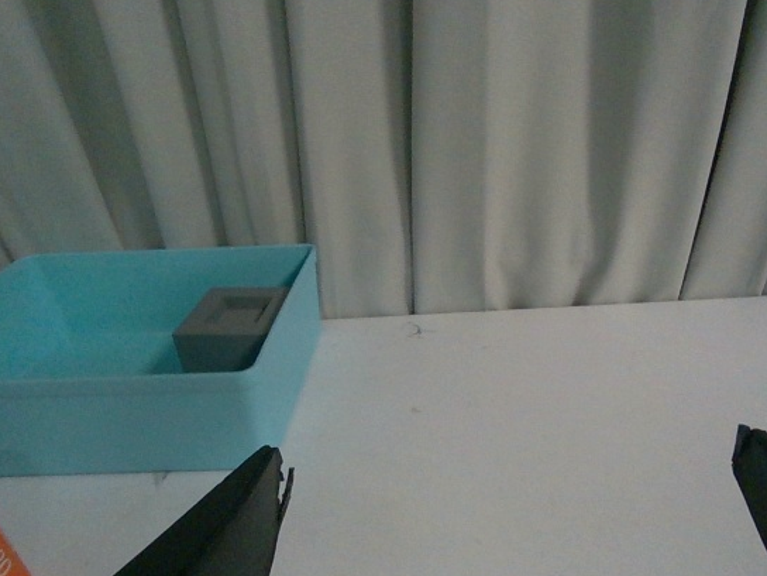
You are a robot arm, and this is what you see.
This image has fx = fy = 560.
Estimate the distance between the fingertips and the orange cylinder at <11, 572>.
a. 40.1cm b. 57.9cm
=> a
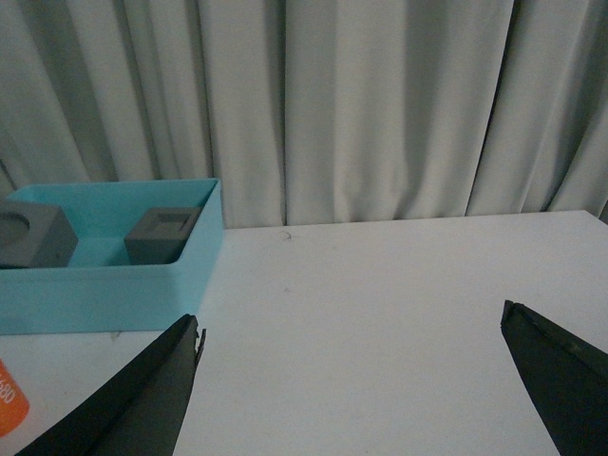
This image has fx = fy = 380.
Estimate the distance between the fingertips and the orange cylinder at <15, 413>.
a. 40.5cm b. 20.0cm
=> a
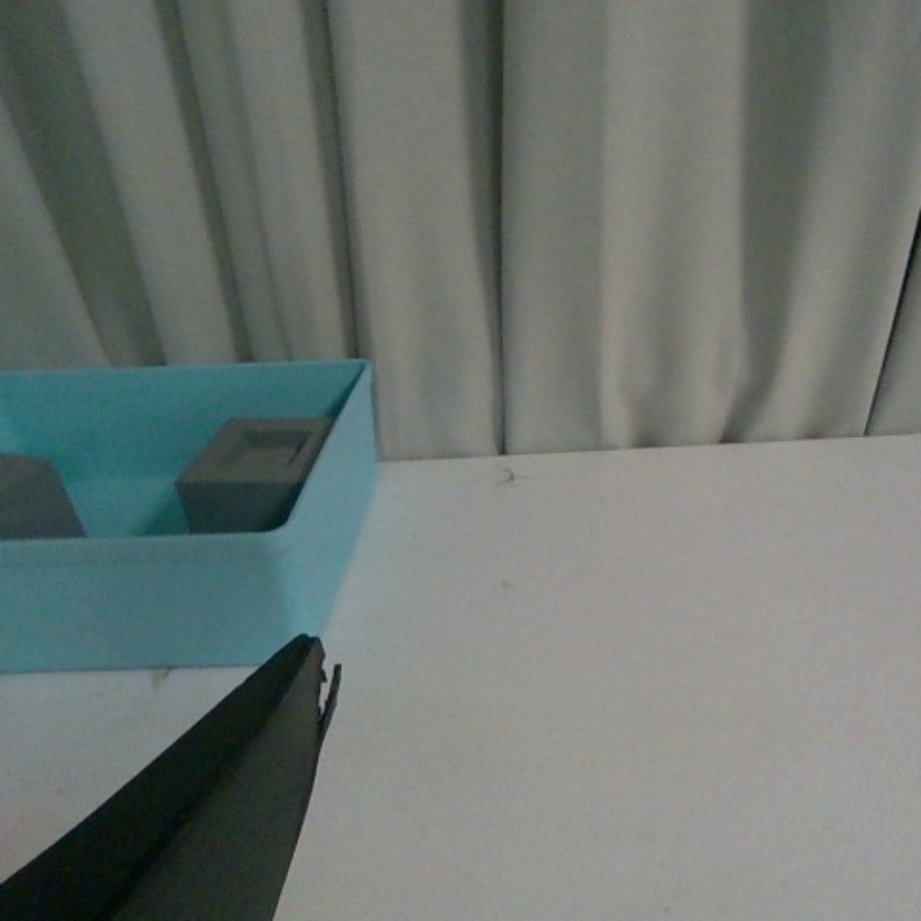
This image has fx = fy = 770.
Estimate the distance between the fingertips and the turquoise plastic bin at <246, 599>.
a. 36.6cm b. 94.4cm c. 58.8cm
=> a
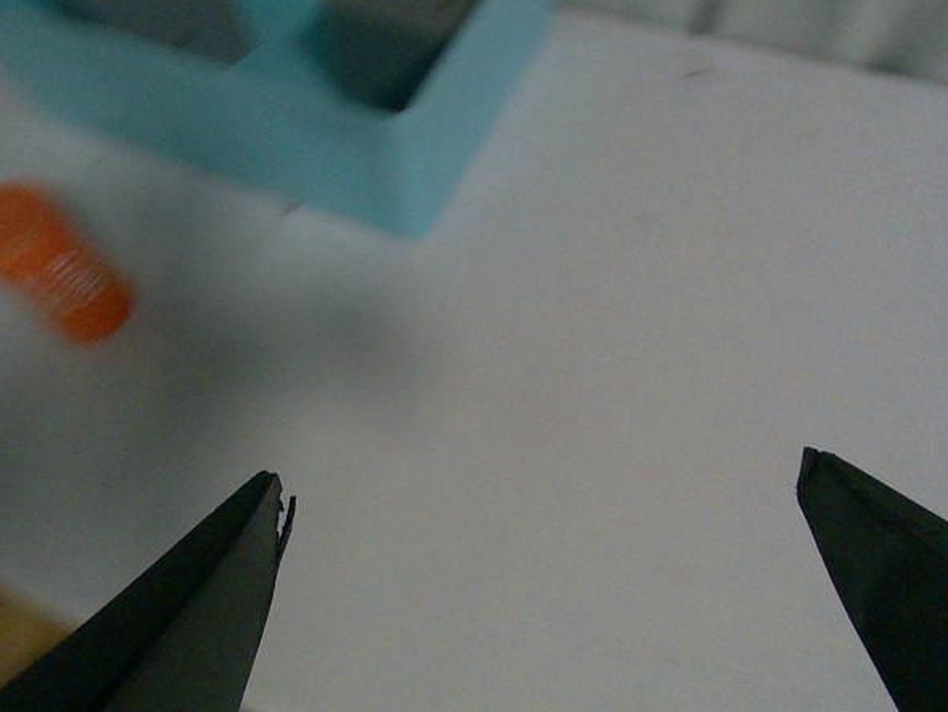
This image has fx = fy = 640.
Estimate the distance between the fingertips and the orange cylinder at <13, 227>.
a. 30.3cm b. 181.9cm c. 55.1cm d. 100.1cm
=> a
